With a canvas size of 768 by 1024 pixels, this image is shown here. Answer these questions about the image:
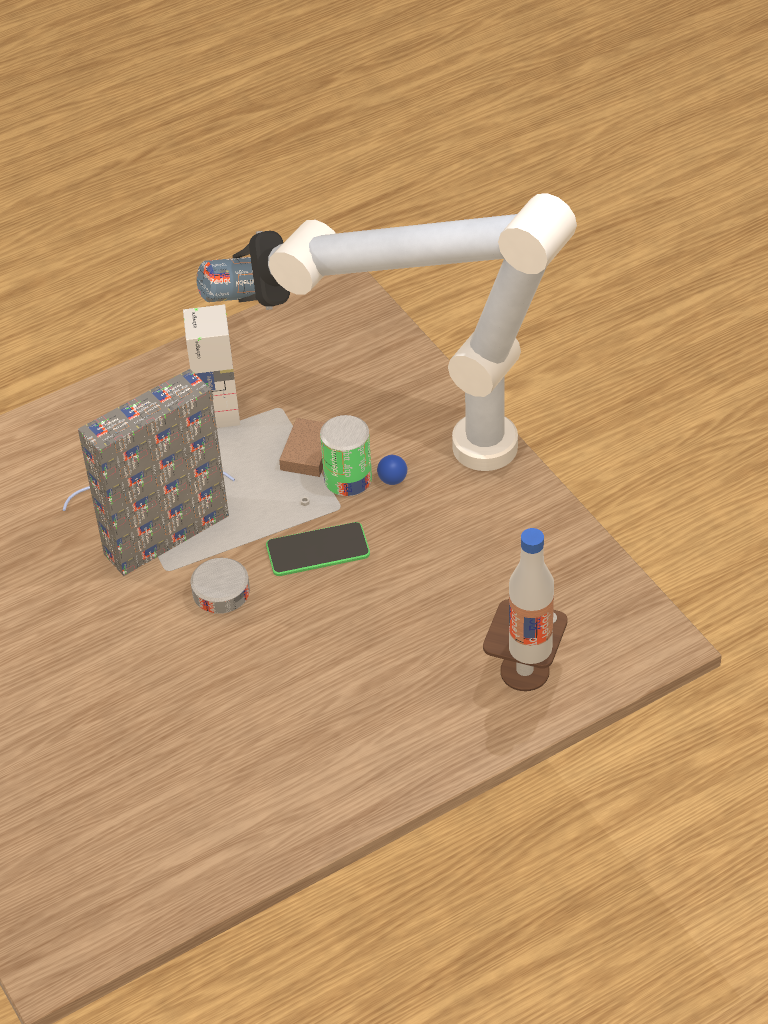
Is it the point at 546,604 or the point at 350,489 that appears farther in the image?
the point at 350,489

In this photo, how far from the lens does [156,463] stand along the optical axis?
311.7cm

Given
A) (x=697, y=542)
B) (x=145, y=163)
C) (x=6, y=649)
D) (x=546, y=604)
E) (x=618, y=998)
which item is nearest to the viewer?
(x=546, y=604)

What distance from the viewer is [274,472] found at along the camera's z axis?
3.36m

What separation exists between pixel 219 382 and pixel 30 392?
129.8 cm

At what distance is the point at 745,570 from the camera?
4147mm

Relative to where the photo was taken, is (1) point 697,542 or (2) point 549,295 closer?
(1) point 697,542

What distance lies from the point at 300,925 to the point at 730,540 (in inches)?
46.10

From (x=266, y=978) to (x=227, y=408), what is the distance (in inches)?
37.90

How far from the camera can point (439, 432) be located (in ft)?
11.16

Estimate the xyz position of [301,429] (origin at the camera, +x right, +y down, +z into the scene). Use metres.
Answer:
(-0.129, -0.129, 3.381)

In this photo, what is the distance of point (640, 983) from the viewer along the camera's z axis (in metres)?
3.56

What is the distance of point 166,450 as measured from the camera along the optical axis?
10.216 ft

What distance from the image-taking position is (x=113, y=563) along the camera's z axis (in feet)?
10.62

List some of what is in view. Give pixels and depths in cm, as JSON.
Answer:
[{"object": "can", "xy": [220, 585], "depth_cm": 316.1}]

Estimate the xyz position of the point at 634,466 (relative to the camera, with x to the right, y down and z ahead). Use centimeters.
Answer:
(50.4, -9.1, 434.1)

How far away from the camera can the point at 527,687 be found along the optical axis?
3.05 meters

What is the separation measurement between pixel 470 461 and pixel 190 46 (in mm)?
2369
